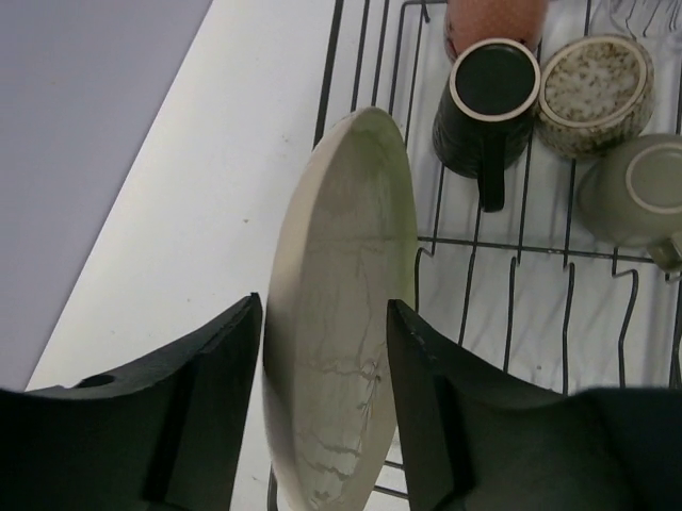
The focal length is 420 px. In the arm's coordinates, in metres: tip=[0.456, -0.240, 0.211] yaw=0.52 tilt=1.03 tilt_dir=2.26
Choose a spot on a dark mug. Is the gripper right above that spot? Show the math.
Dark mug: at (486, 109)
Spot straight below the gripper: (322, 307)
Offset right in the image ≈ 0.063 m
Offset up in the image ≈ 0.112 m
Image right, in the arm's axes = (cos(yaw), sin(yaw)) = (cos(0.52), sin(0.52)) = (0.868, 0.497)
Image up, in the arm's axes = (-sin(yaw), cos(yaw)) = (-0.497, 0.868)
Move = offset right * image right + offset up * image up = 0.063 * (0.868, 0.497) + 0.112 * (-0.497, 0.868) = (-0.001, 0.129) m
New position = tip + move = (0.456, -0.240) + (-0.001, 0.129) = (0.455, -0.111) m
Length of the move = sqrt((-0.001)^2 + 0.129^2) = 0.129 m
Lined up (within 0.02 m)? 0.129 >= 0.02, so no
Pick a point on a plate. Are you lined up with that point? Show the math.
Plate: at (352, 169)
Spot straight below the gripper: (322, 307)
Offset right in the image ≈ 0.003 m
Offset up in the image ≈ 0.061 m
Image right, in the arm's axes = (cos(yaw), sin(yaw)) = (cos(0.52), sin(0.52)) = (0.868, 0.497)
Image up, in the arm's axes = (-sin(yaw), cos(yaw)) = (-0.497, 0.868)
Move = offset right * image right + offset up * image up = 0.003 * (0.868, 0.497) + 0.061 * (-0.497, 0.868) = (-0.028, 0.054) m
New position = tip + move = (0.456, -0.240) + (-0.028, 0.054) = (0.428, -0.186) m
Length of the move = sqrt((-0.028)^2 + 0.054^2) = 0.061 m
Lined up (within 0.02 m)? 0.061 >= 0.02, so no
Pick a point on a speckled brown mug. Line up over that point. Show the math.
Speckled brown mug: at (598, 80)
Spot straight below the gripper: (322, 307)
Offset right in the image ≈ 0.132 m
Offset up in the image ≈ 0.141 m
Image right, in the arm's axes = (cos(yaw), sin(yaw)) = (cos(0.52), sin(0.52)) = (0.868, 0.497)
Image up, in the arm's axes = (-sin(yaw), cos(yaw)) = (-0.497, 0.868)
Move = offset right * image right + offset up * image up = 0.132 * (0.868, 0.497) + 0.141 * (-0.497, 0.868) = (0.044, 0.188) m
New position = tip + move = (0.456, -0.240) + (0.044, 0.188) = (0.500, -0.052) m
Length of the move = sqrt(0.044^2 + 0.188^2) = 0.193 m
Lined up before moving (within 0.02 m)? 0.193 >= 0.02, so no
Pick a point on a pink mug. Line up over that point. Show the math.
Pink mug: at (472, 20)
Spot straight below the gripper: (322, 307)
Offset right in the image ≈ 0.059 m
Offset up in the image ≈ 0.182 m
Image right, in the arm's axes = (cos(yaw), sin(yaw)) = (cos(0.52), sin(0.52)) = (0.868, 0.497)
Image up, in the arm's axes = (-sin(yaw), cos(yaw)) = (-0.497, 0.868)
Move = offset right * image right + offset up * image up = 0.059 * (0.868, 0.497) + 0.182 * (-0.497, 0.868) = (-0.039, 0.187) m
New position = tip + move = (0.456, -0.240) + (-0.039, 0.187) = (0.417, -0.053) m
Length of the move = sqrt((-0.039)^2 + 0.187^2) = 0.191 m
Lined up before moving (within 0.02 m)? 0.191 >= 0.02, so no
